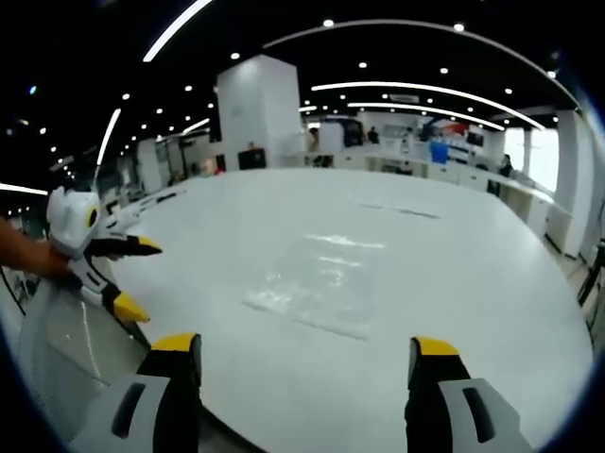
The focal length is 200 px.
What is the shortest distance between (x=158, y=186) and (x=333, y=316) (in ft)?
17.84

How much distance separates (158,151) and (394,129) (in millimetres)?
6303

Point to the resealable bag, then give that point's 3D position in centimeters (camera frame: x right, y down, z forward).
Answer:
(318,280), at (2.3, 5.9, 28.9)

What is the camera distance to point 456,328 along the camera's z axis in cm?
17.6

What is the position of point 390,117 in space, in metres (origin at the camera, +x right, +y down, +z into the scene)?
(2.444, -3.417, 4.389)

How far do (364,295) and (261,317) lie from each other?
0.451 ft

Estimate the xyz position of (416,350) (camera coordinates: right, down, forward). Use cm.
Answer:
(5.6, 5.4, 7.6)

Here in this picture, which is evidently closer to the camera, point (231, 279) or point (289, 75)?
point (231, 279)

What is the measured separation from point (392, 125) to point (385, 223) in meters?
5.61

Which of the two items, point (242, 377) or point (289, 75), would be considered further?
point (289, 75)

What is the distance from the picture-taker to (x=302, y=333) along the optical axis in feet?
0.69

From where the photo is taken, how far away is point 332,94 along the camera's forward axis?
424.0 centimetres

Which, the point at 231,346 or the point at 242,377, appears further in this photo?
the point at 231,346

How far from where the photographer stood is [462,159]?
3076 millimetres

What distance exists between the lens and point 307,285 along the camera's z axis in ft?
0.93

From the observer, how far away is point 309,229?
44.0 cm

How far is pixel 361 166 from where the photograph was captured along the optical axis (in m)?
2.20

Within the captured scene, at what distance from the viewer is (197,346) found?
8.4cm
